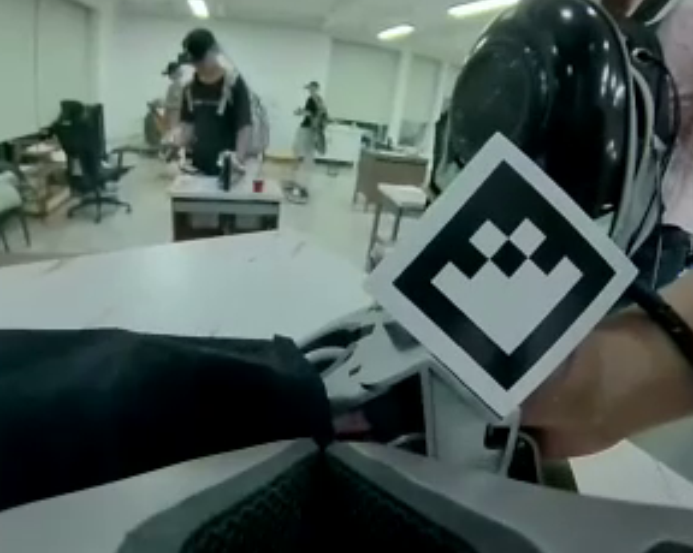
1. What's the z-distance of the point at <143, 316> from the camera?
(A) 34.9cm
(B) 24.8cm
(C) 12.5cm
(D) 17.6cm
A
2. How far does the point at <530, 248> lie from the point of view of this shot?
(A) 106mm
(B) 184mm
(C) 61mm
A
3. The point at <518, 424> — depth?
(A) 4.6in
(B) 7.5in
A
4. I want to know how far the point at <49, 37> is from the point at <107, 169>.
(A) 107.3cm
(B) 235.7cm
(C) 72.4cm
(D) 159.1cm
B
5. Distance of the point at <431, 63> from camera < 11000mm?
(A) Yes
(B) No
A
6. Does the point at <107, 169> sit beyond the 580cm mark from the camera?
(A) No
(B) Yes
A
